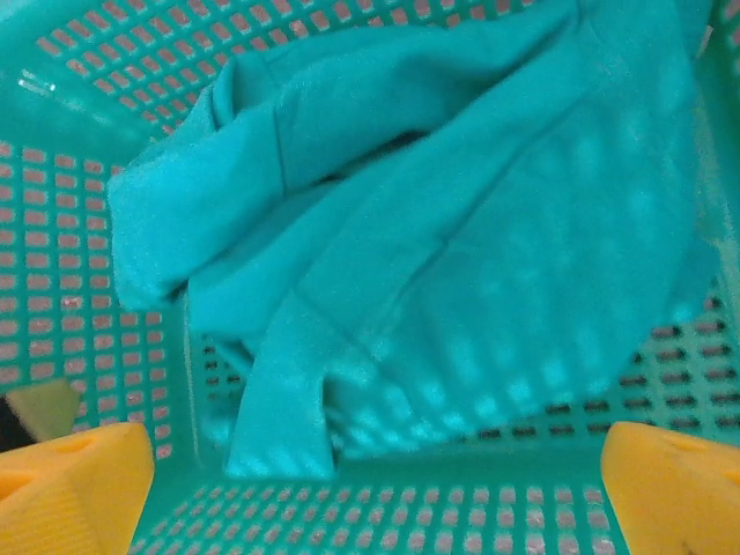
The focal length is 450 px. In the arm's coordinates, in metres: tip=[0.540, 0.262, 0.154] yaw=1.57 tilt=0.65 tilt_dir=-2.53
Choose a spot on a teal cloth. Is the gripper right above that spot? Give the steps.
Teal cloth: pixel (424, 228)
Where the gripper would land: (485, 365)
Offset right in the image ≈ -0.001 m
Offset up in the image ≈ 0.050 m
Image right, in the arm's axes = (cos(yaw), sin(yaw)) = (cos(1.57), sin(1.57)) = (0.001, 1.000)
Image up, in the arm's axes = (-sin(yaw), cos(yaw)) = (-1.000, 0.001)
Move = offset right × image right + offset up × image up = -0.001 × (0.001, 1.000) + 0.050 × (-1.000, 0.001) = (-0.050, -0.001) m
New position = tip + move = (0.540, 0.262) + (-0.050, -0.001) = (0.490, 0.261) m
Length of the move = √((-0.050)² + (-0.001)²) = 0.050 m
Lined up (within 0.02 m)? 0.050 ≥ 0.02, so no
